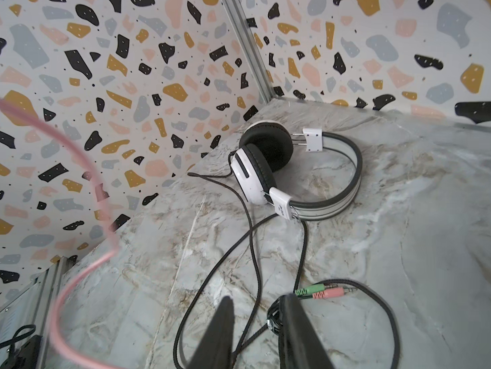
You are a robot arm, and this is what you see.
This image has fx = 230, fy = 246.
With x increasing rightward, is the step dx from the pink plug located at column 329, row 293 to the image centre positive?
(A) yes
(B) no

B

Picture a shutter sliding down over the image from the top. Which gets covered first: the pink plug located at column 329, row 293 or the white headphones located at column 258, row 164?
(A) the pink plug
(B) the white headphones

B

